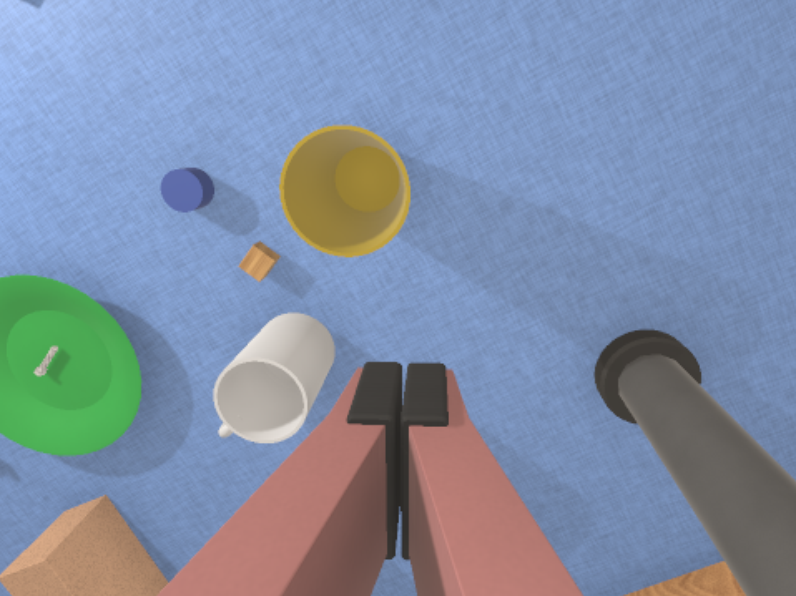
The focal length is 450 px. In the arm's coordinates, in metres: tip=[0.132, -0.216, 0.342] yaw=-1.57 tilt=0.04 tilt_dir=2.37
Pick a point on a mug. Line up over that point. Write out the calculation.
Mug: pixel (270, 390)
Spot straight below the gripper: (437, 196)
Gap right in the image: about -0.157 m
Gap up in the image: about -0.185 m
Image right, in the arm's axes = (cos(yaw), sin(yaw)) = (cos(-1.57), sin(-1.57)) = (0.001, -1.000)
Image up, in the arm's axes = (-sin(yaw), cos(yaw)) = (1.000, 0.001)
Move = gap right * image right + gap up * image up = -0.157 * (0.001, -1.000) + (-0.185) * (1.000, 0.001) = (-0.185, 0.157) m
New position = tip + move = (0.132, -0.216) + (-0.185, 0.157) = (-0.053, -0.059) m
Distance to move = sqrt((-0.185)^2 + 0.157^2) = 0.243 m
Already lined up (within 0.02 m)? 0.243 >= 0.02, so no
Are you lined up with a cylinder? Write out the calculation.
Cylinder: pixel (186, 190)
Spot straight below the gripper: (437, 196)
Gap right in the image: about -0.220 m
Gap up in the image: about 0.005 m
Image right, in the arm's axes = (cos(yaw), sin(yaw)) = (cos(-1.57), sin(-1.57)) = (0.001, -1.000)
Image up, in the arm's axes = (-sin(yaw), cos(yaw)) = (1.000, 0.001)
Move = gap right * image right + gap up * image up = -0.220 * (0.001, -1.000) + 0.005 * (1.000, 0.001) = (0.005, 0.220) m
New position = tip + move = (0.132, -0.216) + (0.005, 0.220) = (0.137, 0.004) m
Distance to move = sqrt(0.005^2 + 0.220^2) = 0.220 m
Lined up (within 0.02 m)? 0.220 >= 0.02, so no
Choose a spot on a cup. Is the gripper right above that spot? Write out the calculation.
Cup: pixel (344, 191)
Spot straight below the gripper: (437, 196)
Gap right in the image: about -0.083 m
Gap up in the image: about 0.003 m
Image right, in the arm's axes = (cos(yaw), sin(yaw)) = (cos(-1.57), sin(-1.57)) = (0.001, -1.000)
Image up, in the arm's axes = (-sin(yaw), cos(yaw)) = (1.000, 0.001)
Move = gap right * image right + gap up * image up = -0.083 * (0.001, -1.000) + 0.003 * (1.000, 0.001) = (0.003, 0.083) m
New position = tip + move = (0.132, -0.216) + (0.003, 0.083) = (0.135, -0.133) m
Distance to move = sqrt(0.003^2 + 0.083^2) = 0.083 m
Lined up (within 0.02 m)? 0.083 >= 0.02, so no
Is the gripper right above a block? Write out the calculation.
Block: pixel (260, 261)
Spot straight below the gripper: (437, 196)
Gap right in the image: about -0.161 m
Gap up in the image: about -0.060 m
Image right, in the arm's axes = (cos(yaw), sin(yaw)) = (cos(-1.57), sin(-1.57)) = (0.001, -1.000)
Image up, in the arm's axes = (-sin(yaw), cos(yaw)) = (1.000, 0.001)
Move = gap right * image right + gap up * image up = -0.161 * (0.001, -1.000) + (-0.060) * (1.000, 0.001) = (-0.060, 0.161) m
New position = tip + move = (0.132, -0.216) + (-0.060, 0.161) = (0.072, -0.055) m
Distance to move = sqrt((-0.060)^2 + 0.161^2) = 0.172 m
Lined up (within 0.02 m)? 0.172 >= 0.02, so no
